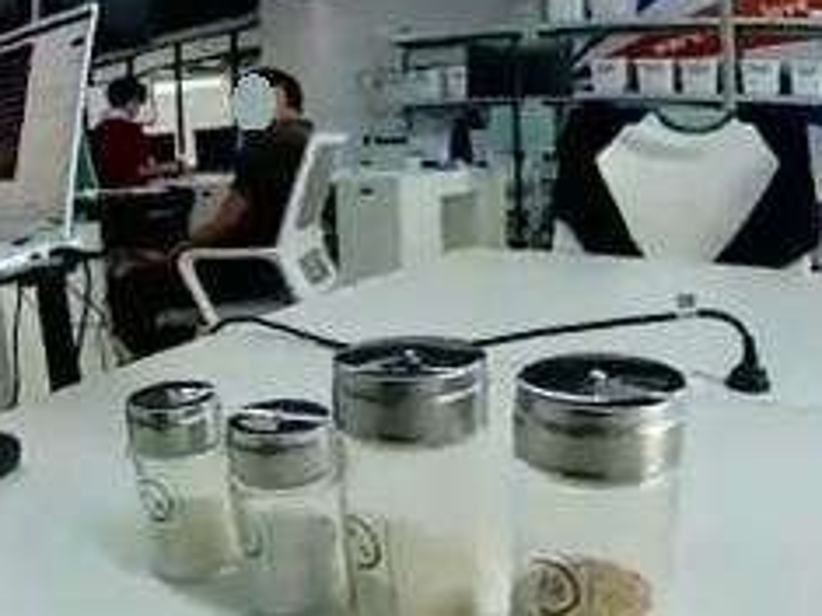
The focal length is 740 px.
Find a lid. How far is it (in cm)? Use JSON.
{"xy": [599, 414], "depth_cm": 20.9}
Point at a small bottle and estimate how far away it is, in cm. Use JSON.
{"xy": [173, 414], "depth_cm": 31.4}
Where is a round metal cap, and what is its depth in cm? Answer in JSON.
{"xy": [281, 435], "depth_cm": 28.3}
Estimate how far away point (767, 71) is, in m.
4.339
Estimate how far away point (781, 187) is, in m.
1.122
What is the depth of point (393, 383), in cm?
24.1
